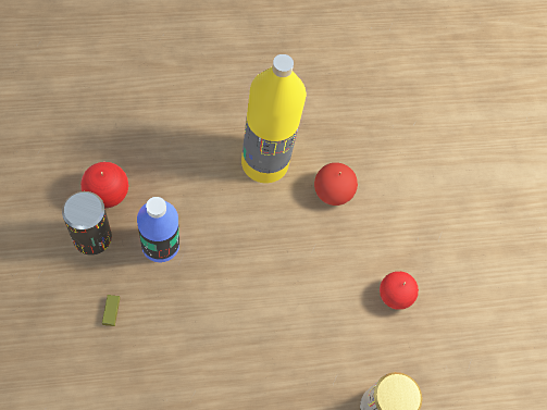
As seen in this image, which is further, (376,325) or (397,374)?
(376,325)

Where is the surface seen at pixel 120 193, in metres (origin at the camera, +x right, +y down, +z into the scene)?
(-0.259, -0.020, 1.268)

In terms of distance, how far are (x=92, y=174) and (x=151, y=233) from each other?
6.69 inches

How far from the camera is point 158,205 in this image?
114.5 centimetres

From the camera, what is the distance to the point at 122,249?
1283mm

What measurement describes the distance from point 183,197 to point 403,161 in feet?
1.373

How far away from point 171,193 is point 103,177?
0.133 metres

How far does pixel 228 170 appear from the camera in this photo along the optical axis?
4.479 ft

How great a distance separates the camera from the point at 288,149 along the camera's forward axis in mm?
1272

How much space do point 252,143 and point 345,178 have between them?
6.96 inches

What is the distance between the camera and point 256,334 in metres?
1.244

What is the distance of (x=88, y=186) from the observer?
4.118 feet

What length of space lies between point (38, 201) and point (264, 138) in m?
0.417

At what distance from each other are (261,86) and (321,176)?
0.785 feet

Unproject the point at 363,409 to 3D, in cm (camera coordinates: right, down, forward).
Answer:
(14.3, 32.4, 118.1)

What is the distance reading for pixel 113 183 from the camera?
4.124 ft

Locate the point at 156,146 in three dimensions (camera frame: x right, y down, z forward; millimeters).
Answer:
(-215, -107, 1371)

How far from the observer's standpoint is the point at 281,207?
4.411 ft

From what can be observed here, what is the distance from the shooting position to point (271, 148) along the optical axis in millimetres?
1243

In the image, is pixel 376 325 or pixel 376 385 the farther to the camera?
pixel 376 325
